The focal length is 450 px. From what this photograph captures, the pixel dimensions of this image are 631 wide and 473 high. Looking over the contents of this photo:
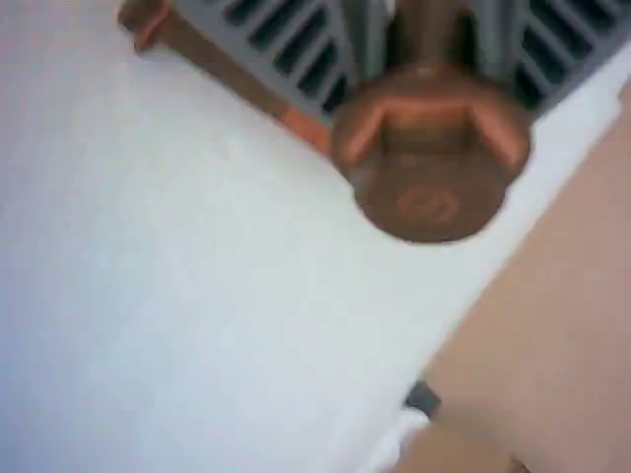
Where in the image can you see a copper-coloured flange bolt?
(431, 163)

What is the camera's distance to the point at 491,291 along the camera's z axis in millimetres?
230

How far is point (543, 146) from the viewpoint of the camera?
0.734 feet

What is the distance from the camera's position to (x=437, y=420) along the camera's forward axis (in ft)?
0.768

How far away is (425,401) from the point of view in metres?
0.238

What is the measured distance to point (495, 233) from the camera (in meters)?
0.231

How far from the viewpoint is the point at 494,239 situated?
0.759 ft

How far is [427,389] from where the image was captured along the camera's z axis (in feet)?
0.782
